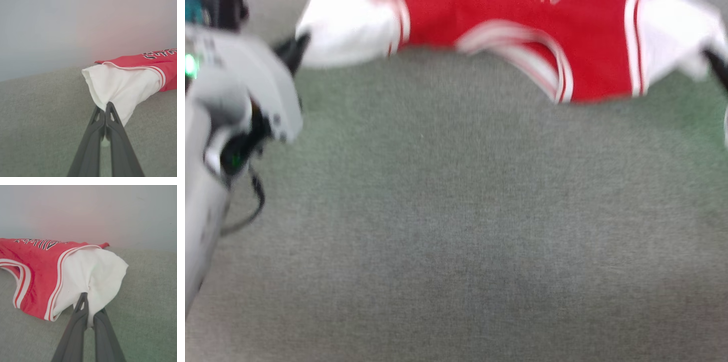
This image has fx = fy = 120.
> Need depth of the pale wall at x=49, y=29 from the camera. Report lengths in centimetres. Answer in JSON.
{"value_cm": 30.9}
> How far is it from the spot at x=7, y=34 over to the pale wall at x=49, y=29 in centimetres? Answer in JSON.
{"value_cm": 9.7}
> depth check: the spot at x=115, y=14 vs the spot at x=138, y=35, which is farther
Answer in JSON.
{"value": "spot at x=138, y=35"}
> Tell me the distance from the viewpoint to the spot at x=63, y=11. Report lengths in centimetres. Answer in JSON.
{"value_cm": 27.4}
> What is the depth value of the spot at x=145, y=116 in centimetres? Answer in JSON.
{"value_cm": 18.6}
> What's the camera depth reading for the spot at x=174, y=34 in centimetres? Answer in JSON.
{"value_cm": 36.6}
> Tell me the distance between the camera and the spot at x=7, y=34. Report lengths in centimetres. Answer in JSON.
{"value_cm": 30.7}
